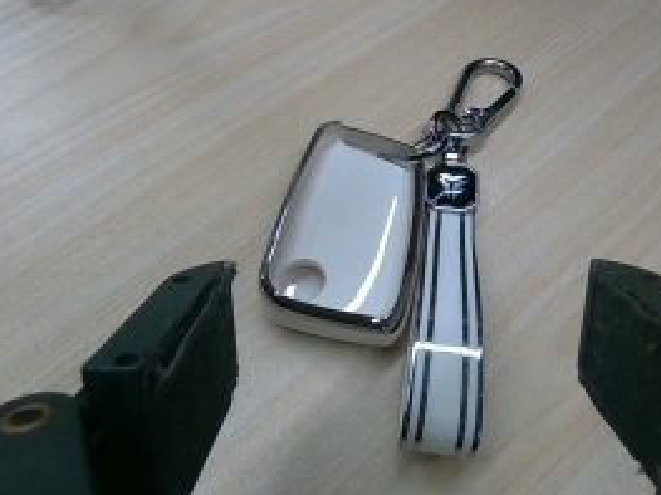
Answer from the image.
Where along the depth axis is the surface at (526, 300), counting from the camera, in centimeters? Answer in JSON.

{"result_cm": 15.4}

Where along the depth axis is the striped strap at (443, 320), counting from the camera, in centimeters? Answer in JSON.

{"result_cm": 13.5}

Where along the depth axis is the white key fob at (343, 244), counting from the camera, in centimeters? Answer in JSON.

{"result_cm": 15.3}

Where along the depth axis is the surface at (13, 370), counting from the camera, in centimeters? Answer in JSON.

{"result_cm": 14.9}

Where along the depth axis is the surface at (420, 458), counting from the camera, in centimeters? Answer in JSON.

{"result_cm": 13.3}

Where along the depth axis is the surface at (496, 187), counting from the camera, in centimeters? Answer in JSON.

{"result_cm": 17.6}

